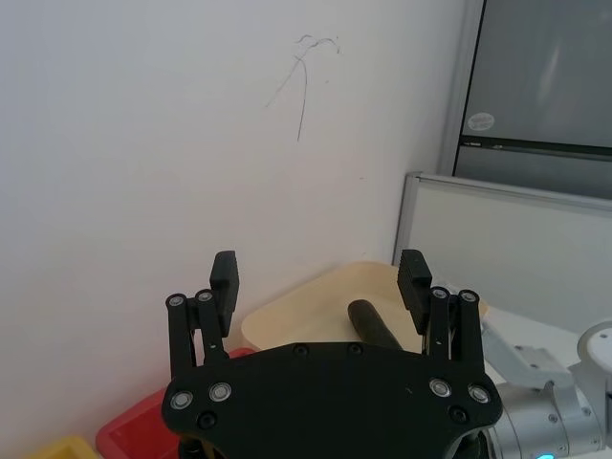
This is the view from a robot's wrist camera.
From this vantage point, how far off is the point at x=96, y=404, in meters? 0.36 meters
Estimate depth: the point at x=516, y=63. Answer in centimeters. 98 centimeters
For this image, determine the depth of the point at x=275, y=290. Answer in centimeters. 59 centimeters
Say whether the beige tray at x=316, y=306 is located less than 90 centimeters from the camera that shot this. yes
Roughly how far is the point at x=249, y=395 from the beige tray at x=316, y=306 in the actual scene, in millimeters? 559 millimeters
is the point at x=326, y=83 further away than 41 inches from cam no
